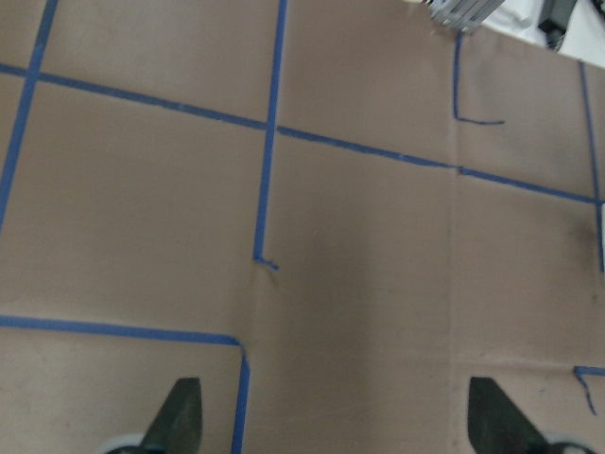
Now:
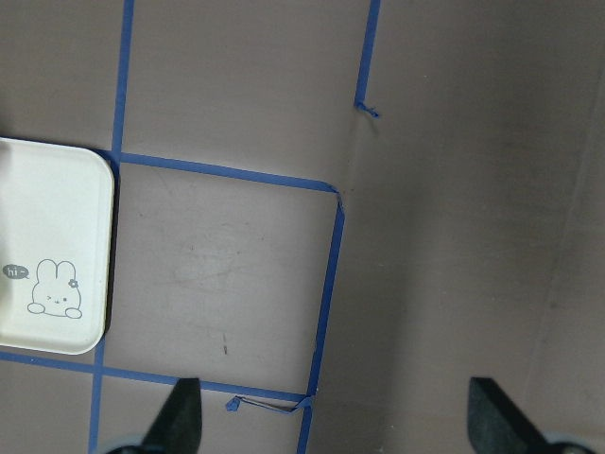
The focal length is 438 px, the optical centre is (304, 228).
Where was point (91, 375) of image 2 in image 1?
out of view
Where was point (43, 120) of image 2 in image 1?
out of view
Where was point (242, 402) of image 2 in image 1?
out of view
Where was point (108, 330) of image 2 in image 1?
out of view
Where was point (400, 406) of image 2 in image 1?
out of view
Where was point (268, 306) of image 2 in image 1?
hidden
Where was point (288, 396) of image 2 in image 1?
out of view
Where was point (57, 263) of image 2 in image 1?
out of view
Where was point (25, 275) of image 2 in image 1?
out of view
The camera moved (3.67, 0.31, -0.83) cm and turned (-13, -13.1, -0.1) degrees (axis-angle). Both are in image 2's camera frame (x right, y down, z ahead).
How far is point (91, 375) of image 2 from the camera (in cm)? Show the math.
Match in image 1: out of view, so can't triangulate
Estimated depth ≈ 49.2 cm
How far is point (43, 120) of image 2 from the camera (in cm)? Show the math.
Match in image 1: out of view, so can't triangulate
Estimated depth ≈ 44.9 cm
